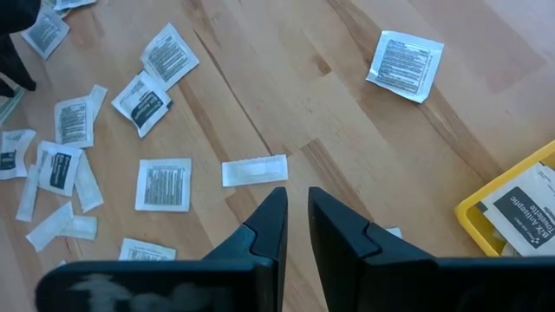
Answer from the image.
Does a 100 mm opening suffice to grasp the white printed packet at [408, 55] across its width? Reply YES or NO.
YES
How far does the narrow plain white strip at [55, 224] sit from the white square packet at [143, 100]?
160 mm
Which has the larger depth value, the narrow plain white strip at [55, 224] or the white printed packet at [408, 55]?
The narrow plain white strip
